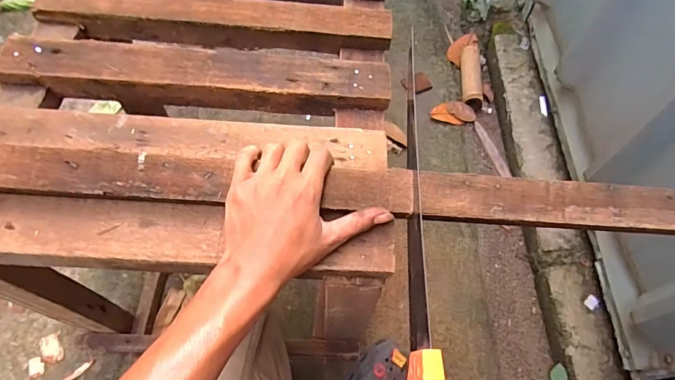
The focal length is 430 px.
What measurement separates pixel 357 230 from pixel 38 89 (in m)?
0.413

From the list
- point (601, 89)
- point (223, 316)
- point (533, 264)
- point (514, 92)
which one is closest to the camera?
point (223, 316)

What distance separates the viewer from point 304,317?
811 mm

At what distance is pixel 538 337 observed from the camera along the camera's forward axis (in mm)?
799

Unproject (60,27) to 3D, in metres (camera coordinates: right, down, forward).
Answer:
(-0.356, -0.208, 0.560)

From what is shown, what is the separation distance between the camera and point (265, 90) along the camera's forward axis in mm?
502

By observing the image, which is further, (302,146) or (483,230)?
(483,230)

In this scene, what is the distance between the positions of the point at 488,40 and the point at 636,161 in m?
0.645

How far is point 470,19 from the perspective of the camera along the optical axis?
122.0 cm

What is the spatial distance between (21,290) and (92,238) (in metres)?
0.170

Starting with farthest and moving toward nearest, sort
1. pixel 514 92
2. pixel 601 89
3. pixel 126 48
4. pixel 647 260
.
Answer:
pixel 514 92 > pixel 601 89 > pixel 647 260 > pixel 126 48

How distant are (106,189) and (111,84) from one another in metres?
0.175

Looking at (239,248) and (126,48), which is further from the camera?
(126,48)

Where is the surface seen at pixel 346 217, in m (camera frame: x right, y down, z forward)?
(0.009, 0.025, 0.389)

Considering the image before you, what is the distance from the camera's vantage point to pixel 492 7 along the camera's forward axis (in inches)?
45.55

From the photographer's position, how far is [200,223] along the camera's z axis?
0.412 m

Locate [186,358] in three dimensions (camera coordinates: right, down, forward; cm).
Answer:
(-10.8, 12.1, 31.1)

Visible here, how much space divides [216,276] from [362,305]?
0.587 ft

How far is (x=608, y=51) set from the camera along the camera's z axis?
740 mm

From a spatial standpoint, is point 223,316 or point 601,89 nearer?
point 223,316

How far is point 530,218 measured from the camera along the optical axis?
15.56 inches

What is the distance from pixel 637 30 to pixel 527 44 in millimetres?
424

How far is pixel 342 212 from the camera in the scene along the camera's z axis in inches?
15.49
